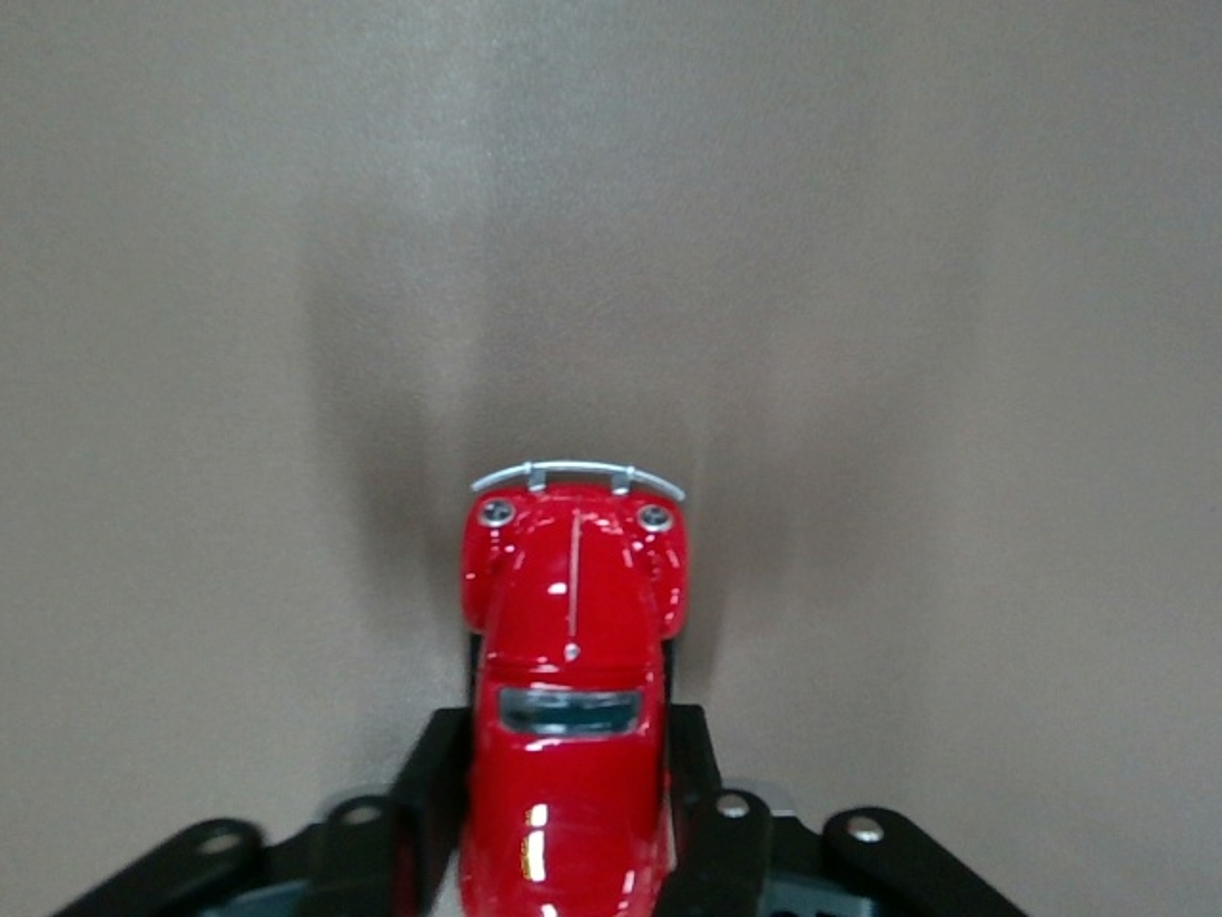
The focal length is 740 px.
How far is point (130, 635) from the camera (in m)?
0.156
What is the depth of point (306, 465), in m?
0.152
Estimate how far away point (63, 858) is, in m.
0.163
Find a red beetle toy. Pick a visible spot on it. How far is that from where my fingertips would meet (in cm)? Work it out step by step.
Where the fingertips would meet: pixel (570, 746), depth ≈ 16.4 cm
Red beetle toy: pixel (575, 568), depth ≈ 13.9 cm
Forward = object depth − fingertip depth = 13.9 − 16.4 = -2.5 cm
Right of the fingertips ≈ 0.3 cm
Down from the fingertips ≈ -4.3 cm
Distance = √(forward² + right² + down²) = √((-2.5)² + 0.3² + (-4.3)²) = 5.0 cm
